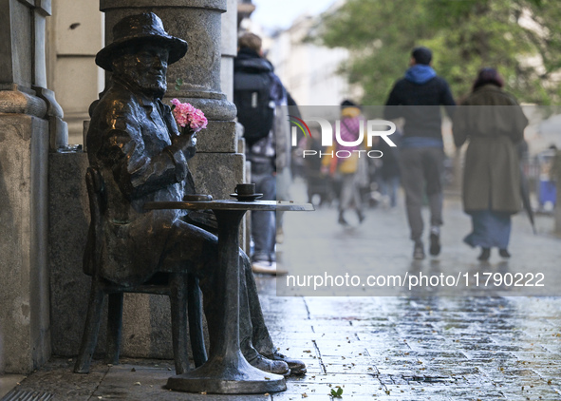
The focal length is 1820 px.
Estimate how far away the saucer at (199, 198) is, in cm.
940.9
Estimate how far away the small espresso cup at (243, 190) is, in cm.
942.8
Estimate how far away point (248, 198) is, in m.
9.422
